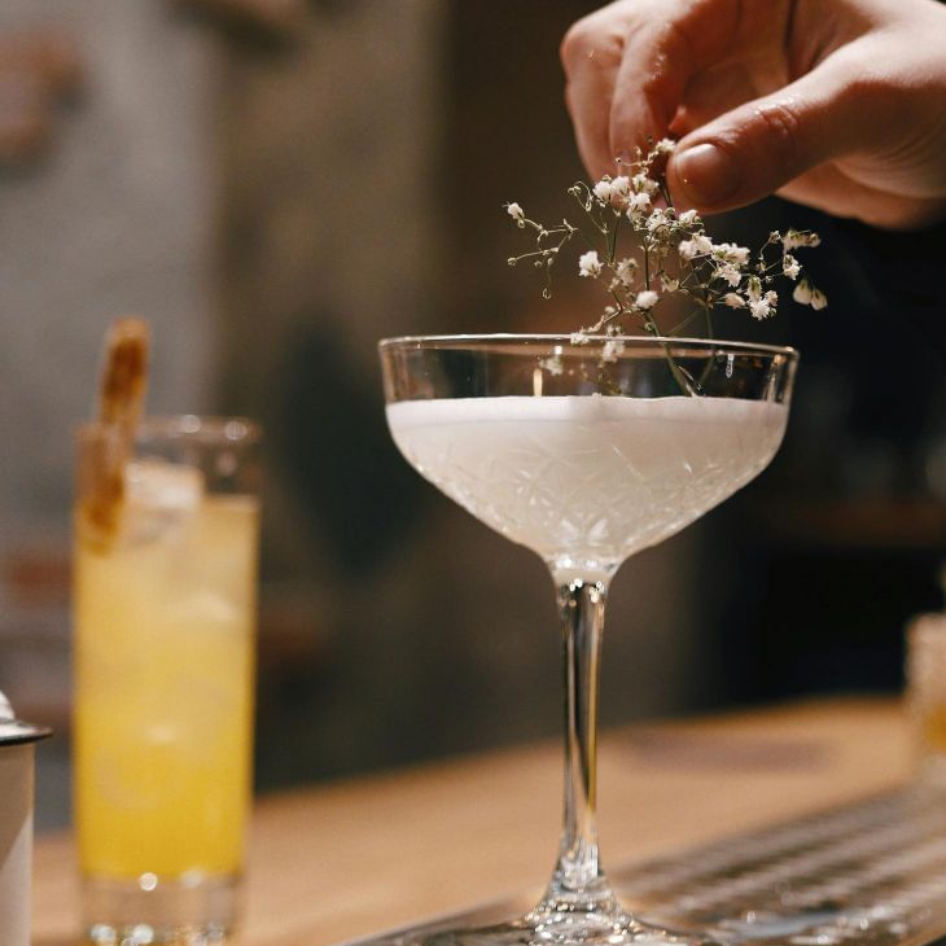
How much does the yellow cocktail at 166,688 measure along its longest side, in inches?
5.6 inches.

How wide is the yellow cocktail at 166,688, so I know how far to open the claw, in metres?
0.047 metres.

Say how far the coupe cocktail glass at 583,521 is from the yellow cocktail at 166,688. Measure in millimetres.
149 millimetres.

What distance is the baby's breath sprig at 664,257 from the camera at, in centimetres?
66.5 centimetres.

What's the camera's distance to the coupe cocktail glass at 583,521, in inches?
26.4 inches.

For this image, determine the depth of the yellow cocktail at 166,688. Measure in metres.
0.750 metres.

